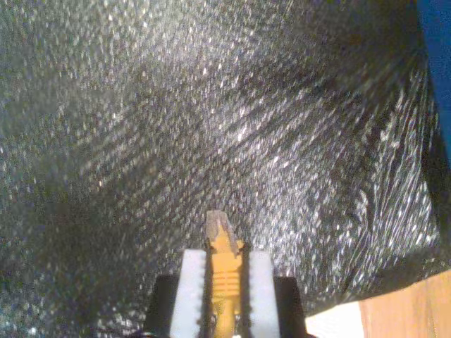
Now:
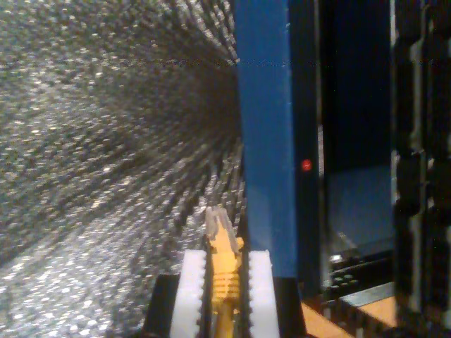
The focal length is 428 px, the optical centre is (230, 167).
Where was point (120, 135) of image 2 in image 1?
[309, 64]
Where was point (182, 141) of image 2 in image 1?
[366, 63]
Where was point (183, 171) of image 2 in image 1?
[371, 91]
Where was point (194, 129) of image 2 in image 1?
[377, 50]
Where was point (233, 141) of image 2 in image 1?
[418, 58]
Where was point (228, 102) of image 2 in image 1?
[409, 20]
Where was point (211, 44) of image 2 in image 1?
out of view
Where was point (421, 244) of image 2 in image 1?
out of view
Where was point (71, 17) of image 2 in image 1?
out of view
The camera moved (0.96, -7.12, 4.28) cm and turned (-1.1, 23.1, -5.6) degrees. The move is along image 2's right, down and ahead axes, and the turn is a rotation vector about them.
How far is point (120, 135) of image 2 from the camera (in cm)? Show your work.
Match in image 1: (309, 64)
Lens distortion: small
Without the rotation = (309, 64) rotated by (1.1, -23.1, 5.6) degrees = (145, 55)
Shift in y = 55 - 135 = -80 px
Pixels from centre = 55 - 167 = -112 px
Depth = (focal length * move down - pixels from centre * move ahead) / shift = (428 * (-7.12) - (-112) * 4.28) / (-80) = (-3047.36 - (-479.36)) / (-80) = -2568 / (-80) = 32.1 cm
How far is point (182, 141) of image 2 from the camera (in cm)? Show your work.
Match in image 1: (366, 63)
Lens distortion: small
Without the rotation = (366, 63) rotated by (1.1, -23.1, 5.6) degrees = (199, 64)
Shift in y = 64 - 141 = -77 px
Pixels from centre = 64 - 167 = -103 px
Depth = (focal length * move down - pixels from centre * move ahead) / shift = (428 * (-7.12) - (-103) * 4.28) / (-77) = (-3047.36 - (-440.84)) / (-77) = -2606.52 / (-77) = 33.9 cm
